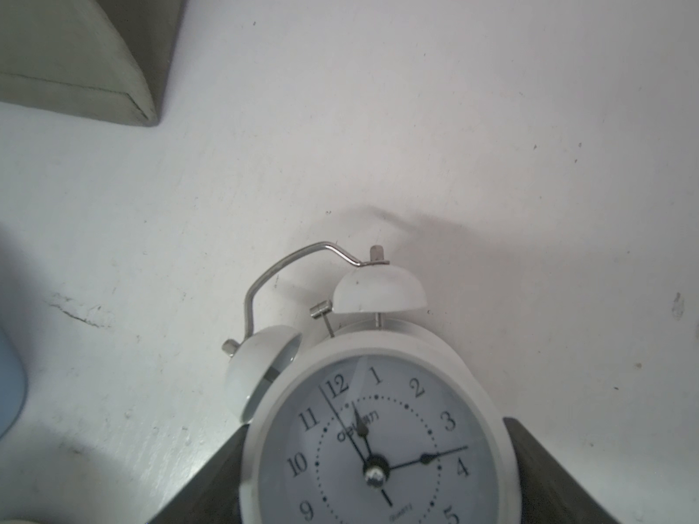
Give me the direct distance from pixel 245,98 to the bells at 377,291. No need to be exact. About 13 centimeters.
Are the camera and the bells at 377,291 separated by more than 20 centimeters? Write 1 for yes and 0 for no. 0
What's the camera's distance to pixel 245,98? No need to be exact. 16 centimeters from the camera.
